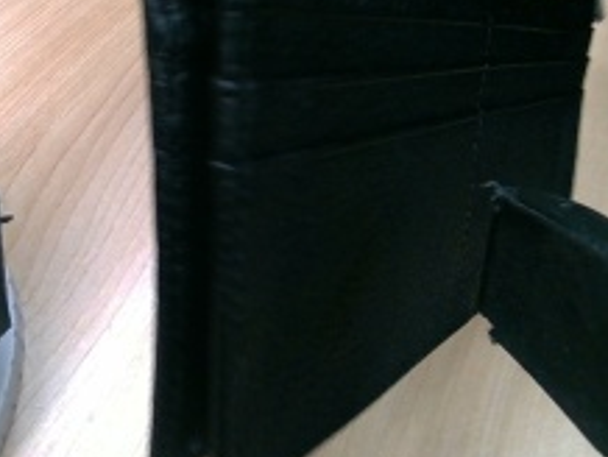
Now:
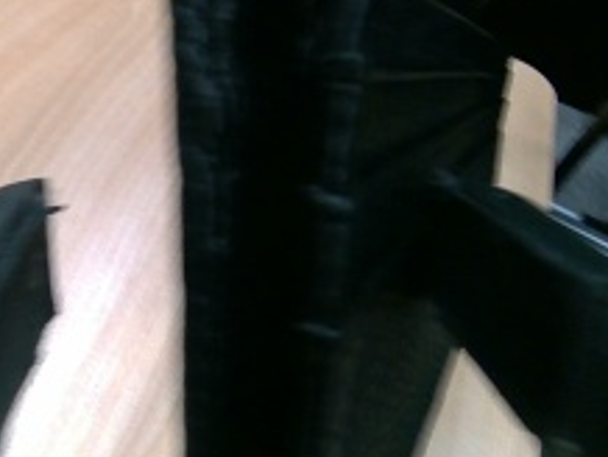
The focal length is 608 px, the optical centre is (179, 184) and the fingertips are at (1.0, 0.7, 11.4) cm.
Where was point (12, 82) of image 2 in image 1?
[95, 43]
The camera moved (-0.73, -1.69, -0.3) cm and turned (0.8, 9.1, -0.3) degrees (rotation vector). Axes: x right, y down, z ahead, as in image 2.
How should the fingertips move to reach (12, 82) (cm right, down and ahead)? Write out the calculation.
In image 1: (95, 43)
Lens distortion: small
With the camera's turn undone = (95, 43) rotated by (-0.8, -9.1, 0.3) degrees = (-5, 46)
Disparity in y = 46 − 82 = -36 px
Pixels from centre = 46 − 184 = -138 px
Depth = (focal length × move down − pixels from centre × move ahead) / disparity = (608 × (-1.69) − (-138) × (-0.3)) / (-36) = (-1027.52 − 41.4) / (-36) = -1068.92 / (-36) = 29.7 cm
Right of the camera = (x − centre x) × depth / focal length = (12 − 179) × 29.7 / 608 = -8.2 cm
Down from the camera = (y − centre y) × depth / focal length = (82 − 184) × 29.7 / 608 = -5.0 cm
From the fingertips = (right, down, depth) − fingertips = (-8.2, -5.0, 29.7) − (1.0, 0.7, 11.4) = (-9.2, -5.7, 18.3) cm
Between the fingers? no
